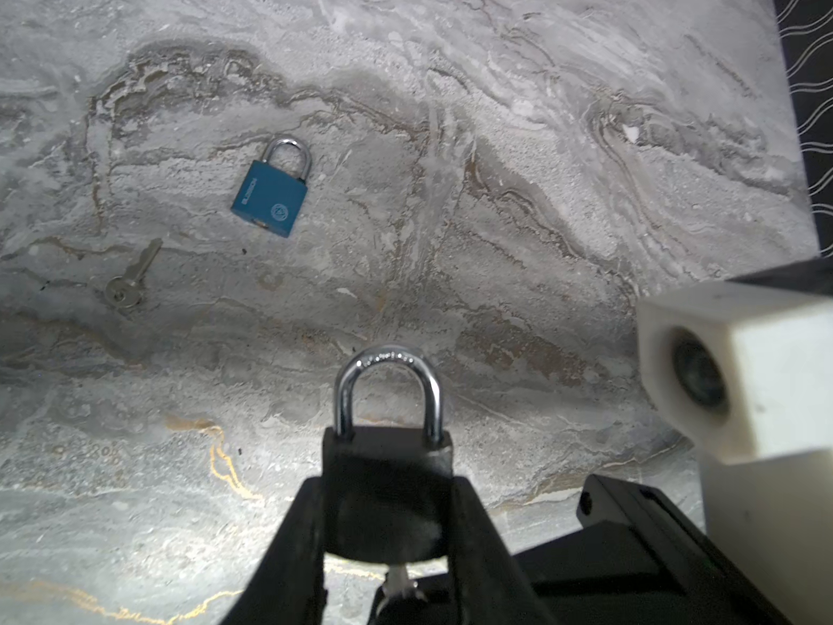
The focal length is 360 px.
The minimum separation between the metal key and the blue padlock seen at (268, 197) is 4 centimetres.
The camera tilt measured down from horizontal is 67 degrees.
